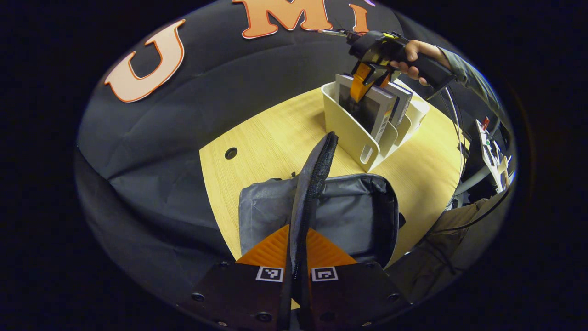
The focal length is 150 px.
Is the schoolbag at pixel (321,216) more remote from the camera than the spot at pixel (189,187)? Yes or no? No.
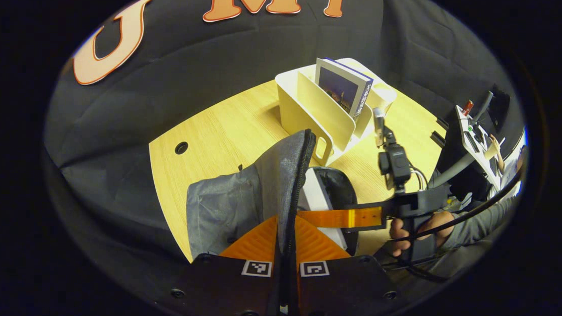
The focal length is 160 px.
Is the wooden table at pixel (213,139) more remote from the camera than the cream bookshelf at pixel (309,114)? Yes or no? Yes.
